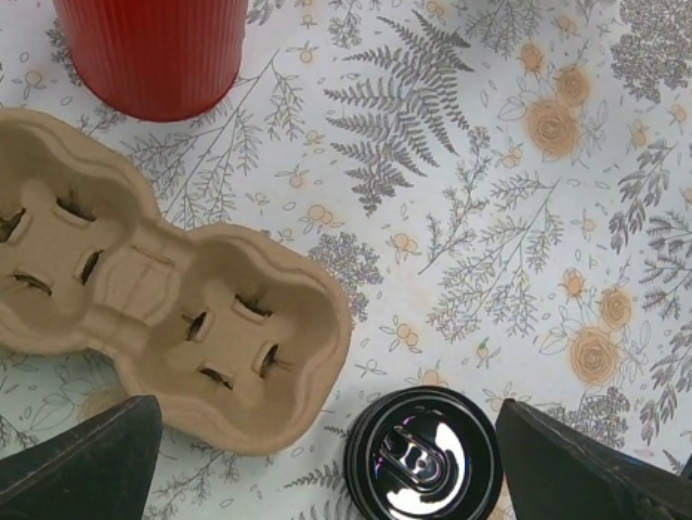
left or right to line up w/ the red cup?
left
Should the hand be moved left or right to match up with the black lid?
right
find the forward offset of the black lid from the fingertips along the gripper's pointing direction
[cm]
7.8
